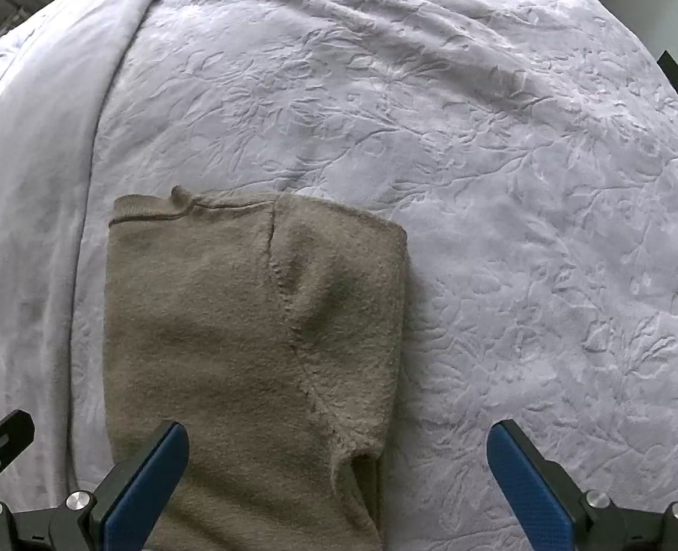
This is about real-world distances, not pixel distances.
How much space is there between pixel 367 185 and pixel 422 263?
0.073m

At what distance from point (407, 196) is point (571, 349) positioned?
164mm

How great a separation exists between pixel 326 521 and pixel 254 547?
0.051 meters

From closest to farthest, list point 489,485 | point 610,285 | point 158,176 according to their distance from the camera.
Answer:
point 489,485, point 610,285, point 158,176

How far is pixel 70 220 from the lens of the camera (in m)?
0.293

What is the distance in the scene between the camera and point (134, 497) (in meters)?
0.066

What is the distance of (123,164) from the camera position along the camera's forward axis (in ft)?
1.008

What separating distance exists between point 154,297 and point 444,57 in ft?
1.090

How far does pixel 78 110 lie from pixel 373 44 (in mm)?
365

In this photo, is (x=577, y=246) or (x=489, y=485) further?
(x=577, y=246)

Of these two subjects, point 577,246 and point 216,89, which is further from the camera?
point 216,89

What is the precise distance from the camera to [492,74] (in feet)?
0.926

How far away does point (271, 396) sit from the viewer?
19.2cm

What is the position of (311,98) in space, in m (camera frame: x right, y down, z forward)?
(-0.024, -0.162, 0.294)

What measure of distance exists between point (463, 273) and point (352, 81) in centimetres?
20.0

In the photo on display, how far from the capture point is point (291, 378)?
0.635 ft

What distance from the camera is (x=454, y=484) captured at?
0.618ft

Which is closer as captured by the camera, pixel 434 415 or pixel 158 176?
pixel 434 415

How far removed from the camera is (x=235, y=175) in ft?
0.925

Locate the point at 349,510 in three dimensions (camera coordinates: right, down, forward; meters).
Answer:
(0.006, 0.130, 0.166)

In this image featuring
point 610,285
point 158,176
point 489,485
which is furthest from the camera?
point 158,176

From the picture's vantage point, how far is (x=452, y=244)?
244 mm

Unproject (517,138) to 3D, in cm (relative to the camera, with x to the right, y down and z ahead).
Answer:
(15.2, -12.3, 26.4)
